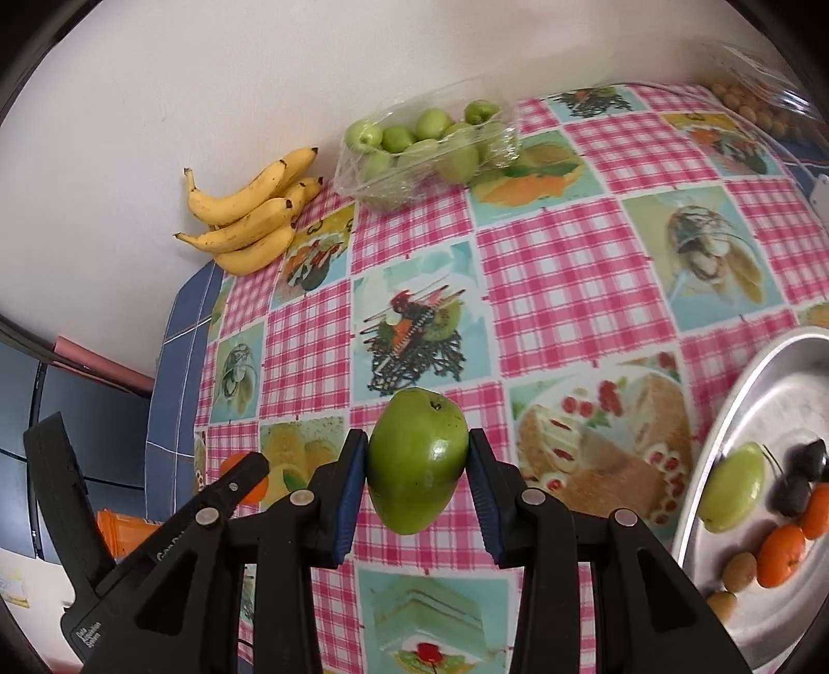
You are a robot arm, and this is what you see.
The green fruit at (416,461) has a width of 3 cm.
The camera's distance to the green fruit at (416,461) comes out to 10 cm.
